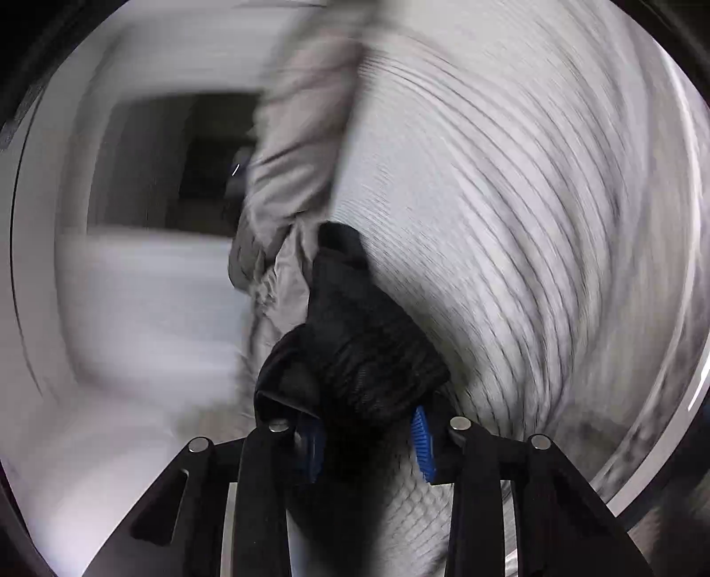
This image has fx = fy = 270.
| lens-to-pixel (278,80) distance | 37.0 cm |
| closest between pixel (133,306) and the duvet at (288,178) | the duvet at (288,178) |
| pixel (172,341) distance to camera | 178.4 cm |
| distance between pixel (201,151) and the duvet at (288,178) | 410.6 cm |
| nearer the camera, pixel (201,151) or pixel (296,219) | pixel (296,219) |
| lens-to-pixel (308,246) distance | 60.2 cm |
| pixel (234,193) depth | 331.4 cm |
